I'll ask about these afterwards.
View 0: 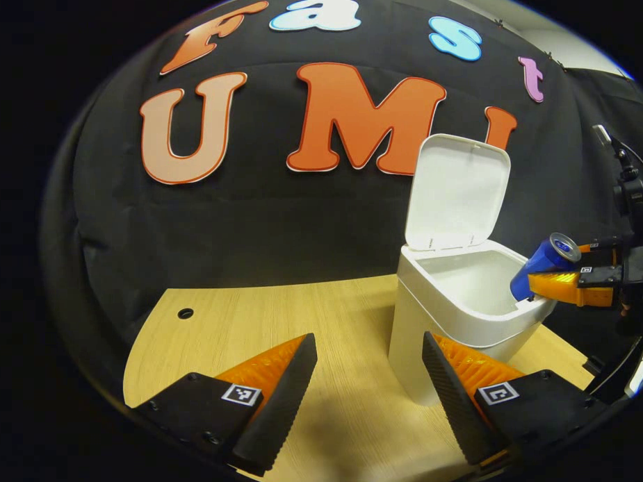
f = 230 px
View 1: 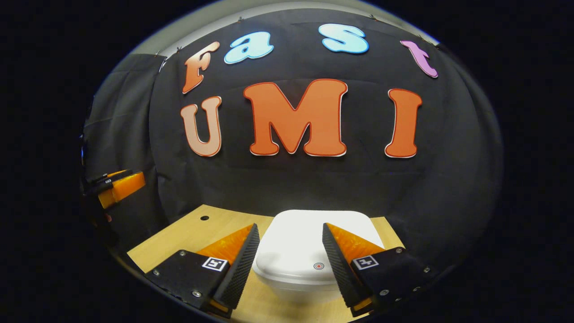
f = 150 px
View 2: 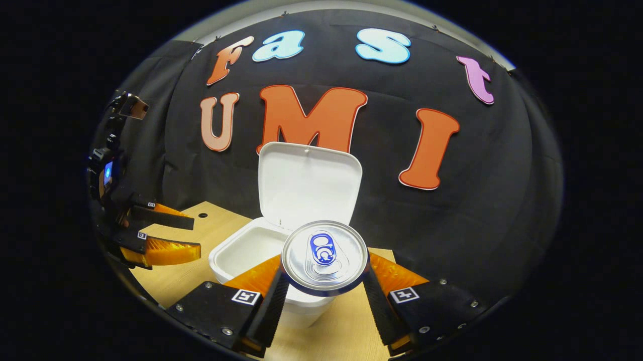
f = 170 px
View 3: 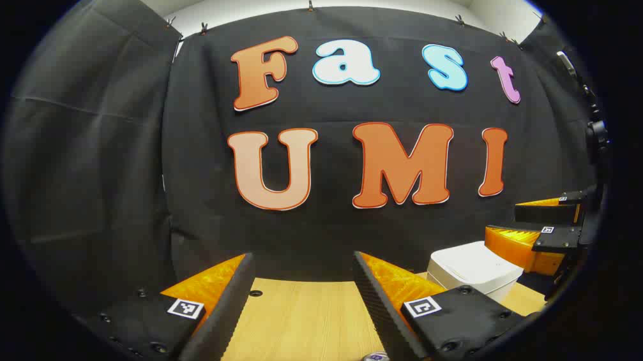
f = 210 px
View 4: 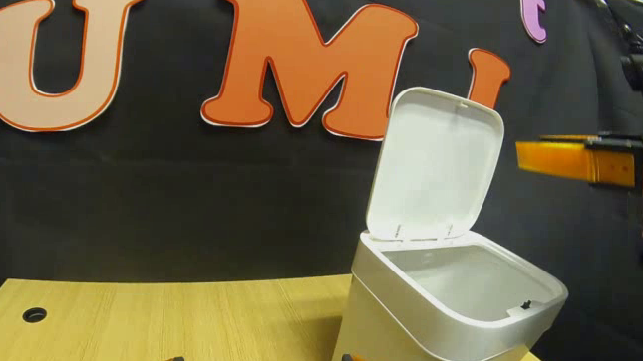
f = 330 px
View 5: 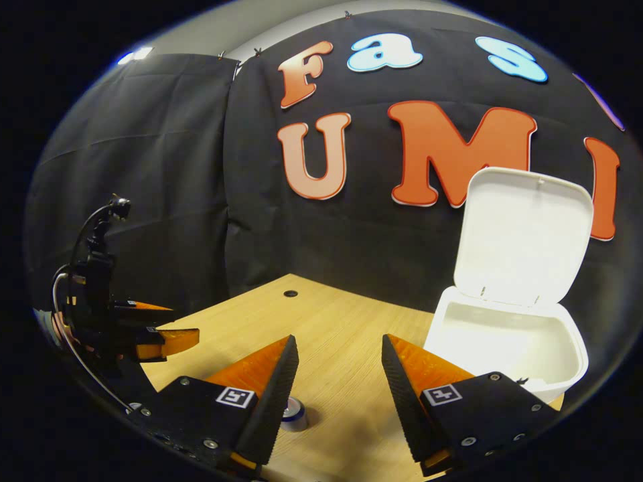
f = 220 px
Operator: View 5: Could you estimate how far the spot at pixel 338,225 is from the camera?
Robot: roughly 67.0 centimetres
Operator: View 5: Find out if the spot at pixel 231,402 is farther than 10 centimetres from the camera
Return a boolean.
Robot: false
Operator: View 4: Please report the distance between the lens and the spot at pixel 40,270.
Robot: roughly 47.0 centimetres
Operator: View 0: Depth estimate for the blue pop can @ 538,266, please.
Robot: roughly 17.1 centimetres
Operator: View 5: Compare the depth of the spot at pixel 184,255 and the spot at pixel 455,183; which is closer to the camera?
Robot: the spot at pixel 455,183
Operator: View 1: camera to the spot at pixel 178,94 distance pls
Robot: roughly 46.0 centimetres
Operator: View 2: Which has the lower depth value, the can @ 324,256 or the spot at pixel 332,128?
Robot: the can @ 324,256
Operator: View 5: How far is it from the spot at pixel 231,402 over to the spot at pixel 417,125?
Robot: roughly 58.6 centimetres
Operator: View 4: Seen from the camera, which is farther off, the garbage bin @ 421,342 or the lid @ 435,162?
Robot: the lid
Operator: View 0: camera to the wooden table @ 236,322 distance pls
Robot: roughly 57.3 centimetres
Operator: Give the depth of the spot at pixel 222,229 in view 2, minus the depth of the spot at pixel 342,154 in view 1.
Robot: 16.8 centimetres
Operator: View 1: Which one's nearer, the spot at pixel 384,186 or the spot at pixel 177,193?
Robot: the spot at pixel 384,186
